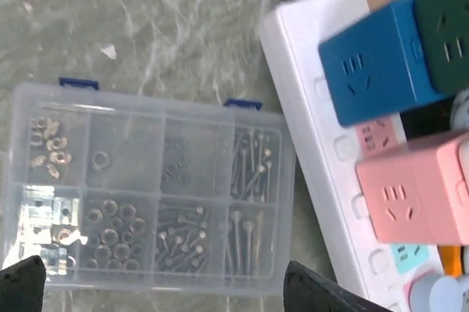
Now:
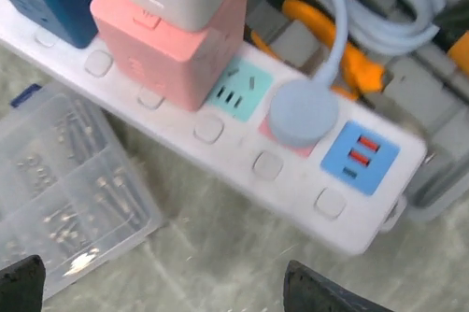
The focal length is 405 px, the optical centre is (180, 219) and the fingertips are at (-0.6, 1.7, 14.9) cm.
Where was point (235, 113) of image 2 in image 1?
[398, 264]
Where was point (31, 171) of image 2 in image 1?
[174, 152]
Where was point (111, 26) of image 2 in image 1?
[440, 175]
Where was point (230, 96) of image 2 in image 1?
[401, 249]
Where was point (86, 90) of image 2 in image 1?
[321, 158]
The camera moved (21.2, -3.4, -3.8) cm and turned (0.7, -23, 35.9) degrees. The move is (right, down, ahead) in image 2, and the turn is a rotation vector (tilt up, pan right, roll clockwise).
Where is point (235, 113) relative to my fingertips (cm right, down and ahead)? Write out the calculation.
In image 1: (398, 264)
Lens distortion: small
With the camera's turn undone = (398, 264) rotated by (-0.7, 23, -35.9) degrees = (650, 33)
Disparity in x = 650 - 235 = 415 px
Pixels from centre = 650 - 180 = 470 px
Depth = (focal length * move right - pixels from centre * move ahead) / disparity = (405 * 21.2 - 470 * (-3.8)) / 415 = (8586 - (-1786)) / 415 = 10372 / 415 = 25.0 cm
Right of the camera = (x - centre x) * depth / focal length = (235 - 180) * 25.0 / 405 = 3.4 cm
Down from the camera = (y - centre y) * depth / focal length = (113 - 219) * 25.0 / 405 = -6.5 cm
From the fingertips = (right, down, depth) - fingertips = (3.4, -6.5, 25.0) - (-0.6, 1.7, 14.9) = (4.0, -8.2, 10.1) cm
Between the fingers? no
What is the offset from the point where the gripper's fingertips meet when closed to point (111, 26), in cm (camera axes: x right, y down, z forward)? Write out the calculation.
In image 1: (440, 175)
Lens distortion: small
With the camera's turn undone = (440, 175) rotated by (-0.7, 23, -35.9) degrees = (628, -105)
Disparity in x = 628 - 111 = 517 px
Pixels from centre = 628 - 180 = 448 px
Depth = (focal length * move right - pixels from centre * move ahead) / disparity = (405 * 21.2 - 448 * (-3.8)) / 517 = (8586 - (-1702.4)) / 517 = 10288.4 / 517 = 19.9 cm
Right of the camera = (x - centre x) * depth / focal length = (111 - 180) * 19.9 / 405 = -3.4 cm
Down from the camera = (y - centre y) * depth / focal length = (26 - 219) * 19.9 / 405 = -9.5 cm
From the fingertips = (right, down, depth) - fingertips = (-3.4, -9.5, 19.9) - (-0.6, 1.7, 14.9) = (-2.8, -11.2, 5.0) cm
Between the fingers? no
